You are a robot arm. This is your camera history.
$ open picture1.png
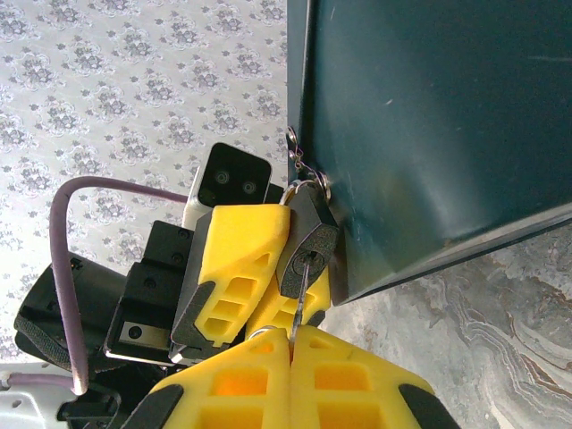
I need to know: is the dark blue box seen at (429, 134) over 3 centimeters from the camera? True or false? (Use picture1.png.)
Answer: true
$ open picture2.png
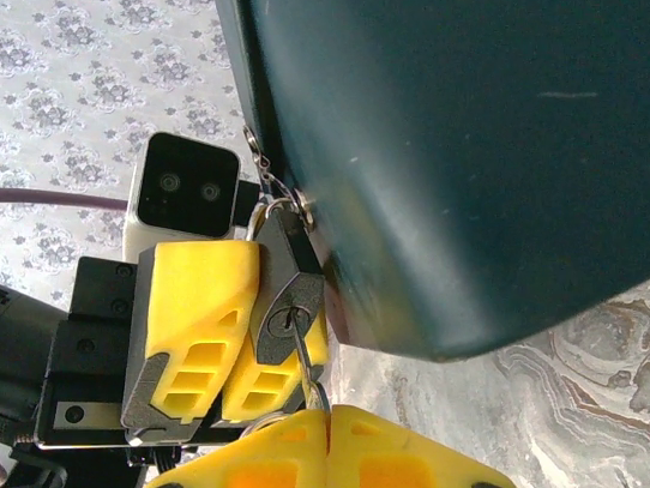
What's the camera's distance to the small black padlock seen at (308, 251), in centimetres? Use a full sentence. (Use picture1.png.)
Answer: The small black padlock seen at (308, 251) is at a depth of 11.6 centimeters.
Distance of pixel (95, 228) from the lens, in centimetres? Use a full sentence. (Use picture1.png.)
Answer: The estimated depth of pixel (95, 228) from the camera is 62.5 centimeters.
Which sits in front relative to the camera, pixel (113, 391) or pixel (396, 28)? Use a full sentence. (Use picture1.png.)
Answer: Of the two, pixel (113, 391) and pixel (396, 28), the one nearest the camera is pixel (396, 28).
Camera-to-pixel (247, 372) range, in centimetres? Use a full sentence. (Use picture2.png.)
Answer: The camera depth at pixel (247, 372) is 14.0 centimeters.
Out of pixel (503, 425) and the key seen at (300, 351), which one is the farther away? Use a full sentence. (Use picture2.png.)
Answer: Measured from the camera, the farther of pixel (503, 425) and the key seen at (300, 351) is pixel (503, 425).
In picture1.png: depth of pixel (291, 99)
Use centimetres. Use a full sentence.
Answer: From the lens, pixel (291, 99) is about 12.1 centimeters away.
